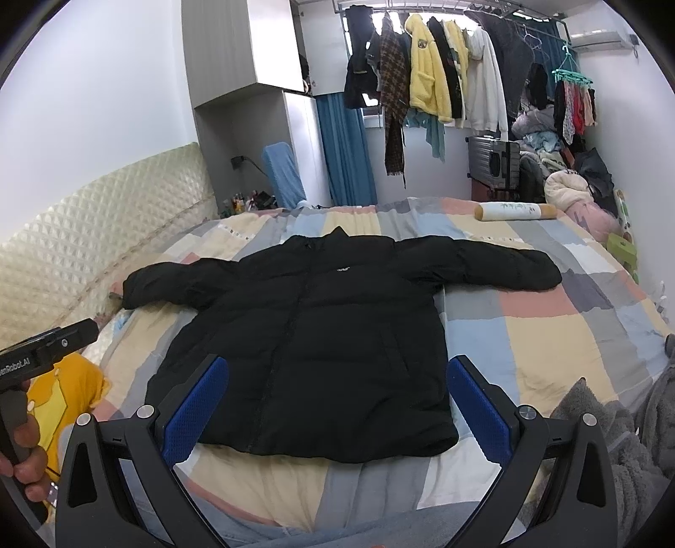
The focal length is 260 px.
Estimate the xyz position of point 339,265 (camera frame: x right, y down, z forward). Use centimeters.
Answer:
(1.4, -4.2, 69.3)

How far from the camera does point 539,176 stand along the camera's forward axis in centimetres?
140.0

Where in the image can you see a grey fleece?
(611, 442)

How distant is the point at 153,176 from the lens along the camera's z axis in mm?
923

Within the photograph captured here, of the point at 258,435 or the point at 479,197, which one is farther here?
the point at 479,197

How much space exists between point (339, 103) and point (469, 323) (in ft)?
7.174

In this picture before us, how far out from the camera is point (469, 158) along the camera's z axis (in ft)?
6.502

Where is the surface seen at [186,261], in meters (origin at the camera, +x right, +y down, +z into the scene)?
(-0.539, -0.071, 0.835)

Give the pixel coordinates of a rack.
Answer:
(450, 10)

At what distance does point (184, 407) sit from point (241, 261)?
0.764m

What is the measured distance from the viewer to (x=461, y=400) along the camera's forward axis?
89mm

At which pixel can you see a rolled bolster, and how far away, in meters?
[512, 210], 0.824 meters

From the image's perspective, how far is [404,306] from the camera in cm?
51.5

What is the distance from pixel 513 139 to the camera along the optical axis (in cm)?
164.2

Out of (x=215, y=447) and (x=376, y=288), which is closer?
(x=215, y=447)

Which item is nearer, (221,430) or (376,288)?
(221,430)

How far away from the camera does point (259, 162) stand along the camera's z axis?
1598 mm

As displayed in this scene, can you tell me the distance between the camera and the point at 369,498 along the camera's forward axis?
25.5 centimetres

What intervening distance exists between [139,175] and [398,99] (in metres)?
1.338

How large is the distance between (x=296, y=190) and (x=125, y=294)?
1.153 m
